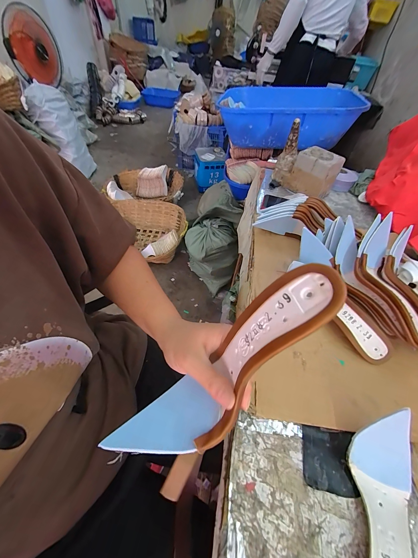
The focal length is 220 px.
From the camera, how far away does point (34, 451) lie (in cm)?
25.3

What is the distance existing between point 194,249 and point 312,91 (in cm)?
97.9

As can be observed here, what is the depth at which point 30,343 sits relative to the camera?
7.34 inches

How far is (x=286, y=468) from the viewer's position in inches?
11.50

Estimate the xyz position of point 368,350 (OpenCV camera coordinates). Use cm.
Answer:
(27.0, 12.2, 37.8)

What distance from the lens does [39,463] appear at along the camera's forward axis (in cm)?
25.6

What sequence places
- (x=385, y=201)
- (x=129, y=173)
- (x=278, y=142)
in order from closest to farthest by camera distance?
(x=385, y=201) < (x=278, y=142) < (x=129, y=173)

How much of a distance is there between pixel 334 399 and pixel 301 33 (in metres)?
1.942

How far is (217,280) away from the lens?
1337 millimetres

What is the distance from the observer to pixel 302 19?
4.244 ft

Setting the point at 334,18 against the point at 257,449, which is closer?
the point at 257,449

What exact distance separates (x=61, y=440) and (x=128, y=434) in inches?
5.87

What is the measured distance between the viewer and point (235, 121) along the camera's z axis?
93.2 centimetres

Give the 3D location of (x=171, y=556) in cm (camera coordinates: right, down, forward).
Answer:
(-4.9, 36.8, 29.6)

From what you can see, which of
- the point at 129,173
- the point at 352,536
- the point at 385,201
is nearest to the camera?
the point at 352,536

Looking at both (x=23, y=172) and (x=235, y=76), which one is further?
(x=235, y=76)

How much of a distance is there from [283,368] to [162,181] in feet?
6.603

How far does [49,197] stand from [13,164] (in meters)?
0.036

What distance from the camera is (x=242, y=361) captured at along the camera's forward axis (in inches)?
7.57

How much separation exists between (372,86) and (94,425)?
2.504 metres

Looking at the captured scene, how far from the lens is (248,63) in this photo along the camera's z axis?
2026mm

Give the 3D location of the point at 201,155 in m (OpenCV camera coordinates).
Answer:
(-0.063, -1.108, 2.010)
